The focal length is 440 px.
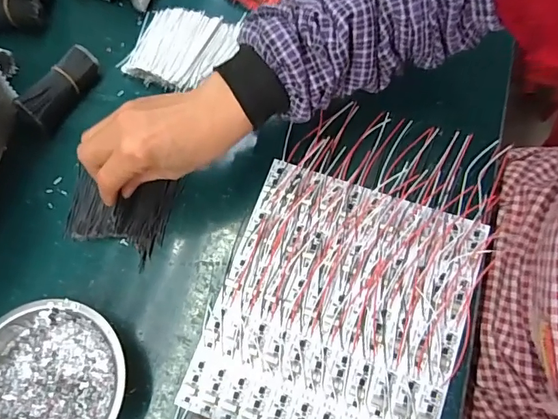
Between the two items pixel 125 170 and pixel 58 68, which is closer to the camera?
pixel 125 170

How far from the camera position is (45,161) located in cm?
42.6

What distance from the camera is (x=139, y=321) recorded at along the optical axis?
0.375 m

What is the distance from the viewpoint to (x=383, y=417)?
1.129ft

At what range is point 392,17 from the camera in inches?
13.24

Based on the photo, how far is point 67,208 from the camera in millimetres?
415

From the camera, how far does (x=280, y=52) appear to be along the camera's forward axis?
0.327 metres

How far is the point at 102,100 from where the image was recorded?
1.505 ft

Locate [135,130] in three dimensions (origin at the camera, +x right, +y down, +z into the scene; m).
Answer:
(-0.103, -0.056, 0.317)

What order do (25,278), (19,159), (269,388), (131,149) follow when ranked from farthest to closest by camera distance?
1. (19,159)
2. (25,278)
3. (269,388)
4. (131,149)

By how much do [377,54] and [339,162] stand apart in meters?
0.100

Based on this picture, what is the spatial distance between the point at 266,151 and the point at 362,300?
162mm

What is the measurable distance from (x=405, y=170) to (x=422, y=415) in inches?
8.03

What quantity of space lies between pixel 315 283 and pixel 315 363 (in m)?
0.066

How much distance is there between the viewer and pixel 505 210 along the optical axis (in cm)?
48.6

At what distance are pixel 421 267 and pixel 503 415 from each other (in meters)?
0.189

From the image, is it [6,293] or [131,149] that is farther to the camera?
[6,293]

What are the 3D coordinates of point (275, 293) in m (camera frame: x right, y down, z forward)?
(-0.004, 0.072, 0.376)

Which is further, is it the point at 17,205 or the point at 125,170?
the point at 17,205

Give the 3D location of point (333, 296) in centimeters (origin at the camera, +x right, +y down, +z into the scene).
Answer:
(4.5, 7.5, 37.8)

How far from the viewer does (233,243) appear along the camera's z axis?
0.401 m

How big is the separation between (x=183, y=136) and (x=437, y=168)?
226mm

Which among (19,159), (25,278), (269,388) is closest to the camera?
(269,388)
